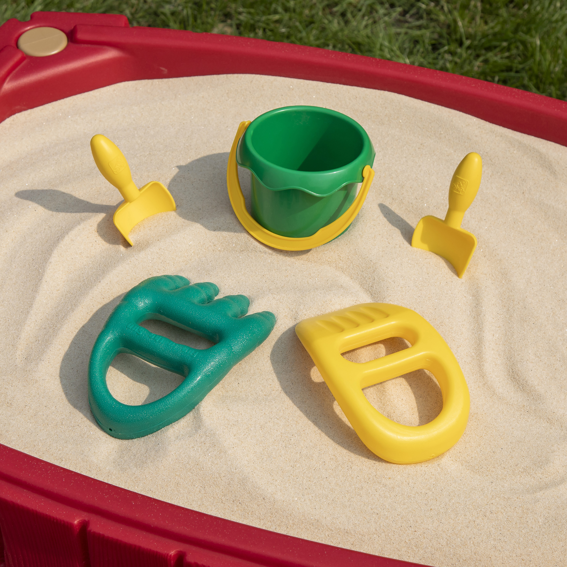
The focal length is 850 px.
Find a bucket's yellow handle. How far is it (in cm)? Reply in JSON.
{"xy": [277, 238], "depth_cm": 108.0}
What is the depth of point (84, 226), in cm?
108.4
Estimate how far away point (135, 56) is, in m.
1.263
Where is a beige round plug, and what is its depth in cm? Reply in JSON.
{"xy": [42, 41], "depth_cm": 124.6}
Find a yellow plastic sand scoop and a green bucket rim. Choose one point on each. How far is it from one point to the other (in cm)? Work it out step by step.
Yellow plastic sand scoop: at (450, 227), depth: about 105.9 cm
Green bucket rim: at (297, 177), depth: about 99.0 cm
Offset across the image: about 19.9 cm
Depth offset = 105.9 - 99.0 = 6.9 cm
Straight-line distance = sqrt(offset across the image^2 + depth offset^2) = sqrt(19.9^2 + 6.9^2) = 21.1 cm
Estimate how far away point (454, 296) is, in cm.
104.9
